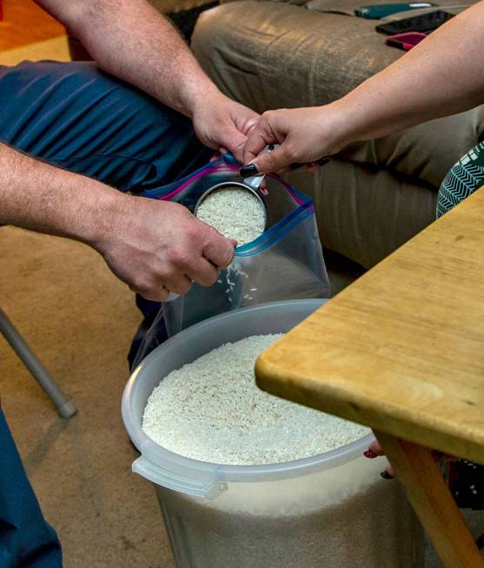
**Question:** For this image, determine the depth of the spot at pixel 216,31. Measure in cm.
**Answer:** 215 centimeters

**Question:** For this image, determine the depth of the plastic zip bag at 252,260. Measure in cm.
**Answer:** 142 centimeters

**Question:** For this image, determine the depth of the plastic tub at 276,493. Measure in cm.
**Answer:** 126 centimeters

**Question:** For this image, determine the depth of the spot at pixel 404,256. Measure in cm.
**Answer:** 100 centimeters

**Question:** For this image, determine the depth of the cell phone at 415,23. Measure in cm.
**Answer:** 191 centimeters

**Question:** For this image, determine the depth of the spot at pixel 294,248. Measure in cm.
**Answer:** 144 centimeters

